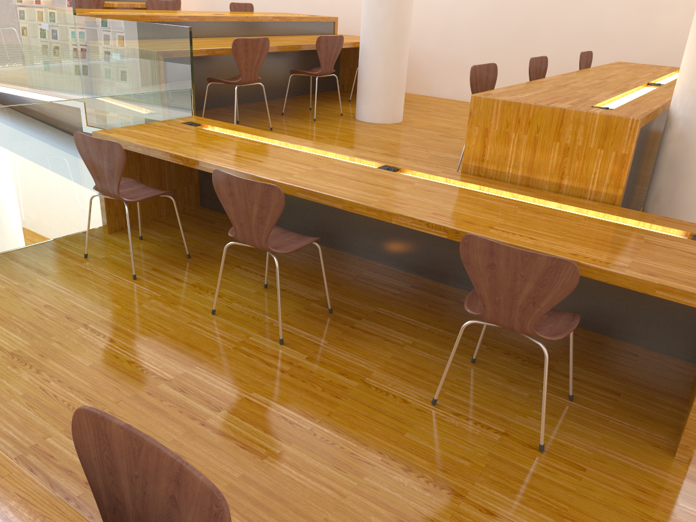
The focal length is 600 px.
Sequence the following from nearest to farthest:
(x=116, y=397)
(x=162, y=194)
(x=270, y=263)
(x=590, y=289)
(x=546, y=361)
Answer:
(x=546, y=361), (x=116, y=397), (x=590, y=289), (x=162, y=194), (x=270, y=263)

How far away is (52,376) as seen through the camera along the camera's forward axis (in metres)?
2.28

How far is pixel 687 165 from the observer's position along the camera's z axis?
111 inches

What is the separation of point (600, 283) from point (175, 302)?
1.98m

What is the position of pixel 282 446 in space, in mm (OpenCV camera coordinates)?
(-218, 617, 2000)

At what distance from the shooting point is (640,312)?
2.68 metres

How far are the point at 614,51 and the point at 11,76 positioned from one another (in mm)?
5322

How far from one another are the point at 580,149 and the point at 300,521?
6.39 feet

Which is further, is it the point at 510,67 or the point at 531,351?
the point at 510,67

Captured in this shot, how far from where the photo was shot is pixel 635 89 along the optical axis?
350cm

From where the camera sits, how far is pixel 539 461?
200 centimetres

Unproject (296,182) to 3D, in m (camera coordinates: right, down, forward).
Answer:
(-0.23, -0.35, 2.69)

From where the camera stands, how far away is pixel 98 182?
3036mm

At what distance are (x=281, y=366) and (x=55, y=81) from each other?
3.39m

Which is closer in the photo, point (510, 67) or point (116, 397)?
point (116, 397)

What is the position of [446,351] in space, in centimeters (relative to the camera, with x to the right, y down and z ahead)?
(43, 39, 260)

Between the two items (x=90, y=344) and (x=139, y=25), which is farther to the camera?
(x=139, y=25)

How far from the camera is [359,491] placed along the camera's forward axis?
1838 mm

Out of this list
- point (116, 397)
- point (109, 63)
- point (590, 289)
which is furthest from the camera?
point (109, 63)

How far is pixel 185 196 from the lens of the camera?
4.02 m

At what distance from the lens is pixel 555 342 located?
272cm

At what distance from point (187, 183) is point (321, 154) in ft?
3.86

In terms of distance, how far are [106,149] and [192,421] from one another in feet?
4.80
